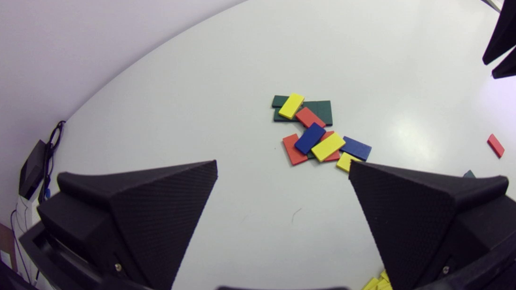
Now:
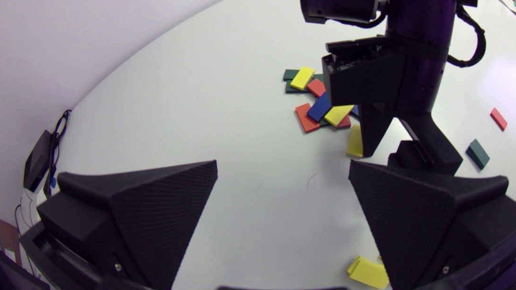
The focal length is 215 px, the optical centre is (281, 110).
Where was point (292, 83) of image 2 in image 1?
[280, 110]
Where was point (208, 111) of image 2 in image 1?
[196, 137]
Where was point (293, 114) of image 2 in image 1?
[280, 145]
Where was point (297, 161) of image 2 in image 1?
[283, 194]
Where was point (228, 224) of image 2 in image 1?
[213, 252]
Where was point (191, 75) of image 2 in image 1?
[181, 96]
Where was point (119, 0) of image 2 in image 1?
[112, 12]
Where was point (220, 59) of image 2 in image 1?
[210, 80]
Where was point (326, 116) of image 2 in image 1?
[314, 150]
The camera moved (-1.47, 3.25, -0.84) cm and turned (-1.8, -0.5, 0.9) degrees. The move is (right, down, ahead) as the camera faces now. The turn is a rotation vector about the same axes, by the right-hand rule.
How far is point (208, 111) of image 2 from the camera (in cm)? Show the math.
In image 1: (196, 137)
Lens distortion: too large to triangulate
Depth by eye ≈ 33.4 cm
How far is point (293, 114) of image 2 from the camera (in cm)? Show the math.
In image 1: (280, 145)
Lens distortion: small
Without the rotation = (280, 145) rotated by (1.8, 0.5, -0.9) degrees = (282, 138)
Shift in y = 138 - 114 = 24 px
Pixels from centre = 138 - 110 = 28 px
Depth = (focal length · move down - pixels from centre · move ahead) / shift = (215 · 3.25 - 28 · (-0.84)) / 24 = (698.75 - (-23.52)) / 24 = 722.27 / 24 = 30.1 cm
